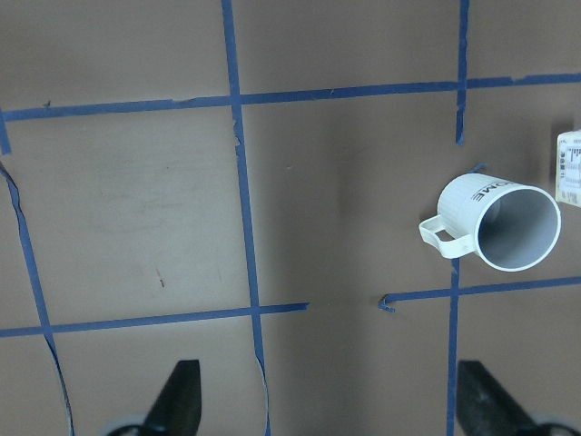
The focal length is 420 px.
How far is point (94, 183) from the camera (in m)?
0.448
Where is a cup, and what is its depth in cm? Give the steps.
Position in the image: (505, 222)
Edges: (482, 258), (501, 179)
Apparent span = sqrt((501 - 482)^2 + (258 - 179)^2) = 81 px
True span: about 8.2 cm
Distance from the camera = focal length * true span / apparent span = 420 * 8.2 / 81 = 42.5 cm
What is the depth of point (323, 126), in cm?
45.1
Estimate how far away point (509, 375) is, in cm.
54.6
